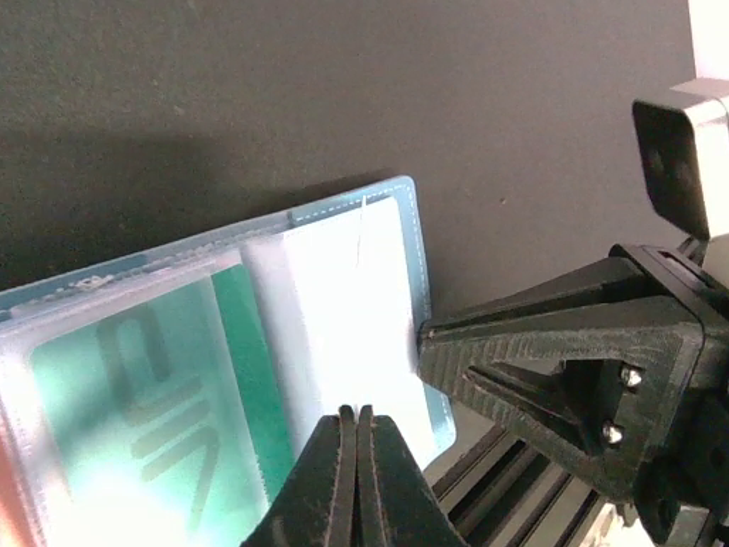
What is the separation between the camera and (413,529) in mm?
58

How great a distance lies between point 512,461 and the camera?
0.272m

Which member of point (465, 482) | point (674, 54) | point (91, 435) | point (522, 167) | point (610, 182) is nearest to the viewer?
point (91, 435)

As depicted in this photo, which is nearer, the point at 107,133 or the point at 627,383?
the point at 107,133

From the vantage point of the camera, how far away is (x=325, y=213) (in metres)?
0.163

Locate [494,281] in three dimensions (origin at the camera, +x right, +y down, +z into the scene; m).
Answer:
(0.057, 0.003, 0.246)

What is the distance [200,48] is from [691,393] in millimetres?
165

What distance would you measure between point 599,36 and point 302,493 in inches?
14.23

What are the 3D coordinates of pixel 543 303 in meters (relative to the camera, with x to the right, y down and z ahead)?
(0.060, 0.010, 0.188)

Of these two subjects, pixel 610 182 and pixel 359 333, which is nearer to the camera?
pixel 359 333

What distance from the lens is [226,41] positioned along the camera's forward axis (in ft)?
0.473

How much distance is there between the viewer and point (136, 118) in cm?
12.6

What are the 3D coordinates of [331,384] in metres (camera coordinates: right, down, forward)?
(-0.010, 0.032, 0.163)

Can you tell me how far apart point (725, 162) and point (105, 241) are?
6.37 inches

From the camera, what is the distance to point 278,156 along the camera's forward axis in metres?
0.157

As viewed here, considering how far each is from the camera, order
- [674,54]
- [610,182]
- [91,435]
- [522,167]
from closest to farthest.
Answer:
[91,435]
[522,167]
[610,182]
[674,54]

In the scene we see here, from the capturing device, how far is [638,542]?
366mm

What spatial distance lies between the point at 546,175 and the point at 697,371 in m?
0.150

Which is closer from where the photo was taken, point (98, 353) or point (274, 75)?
point (98, 353)

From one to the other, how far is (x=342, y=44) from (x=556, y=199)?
16.4cm

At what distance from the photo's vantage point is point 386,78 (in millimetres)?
193

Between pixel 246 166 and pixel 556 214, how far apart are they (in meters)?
0.198

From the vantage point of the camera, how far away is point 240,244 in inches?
5.66
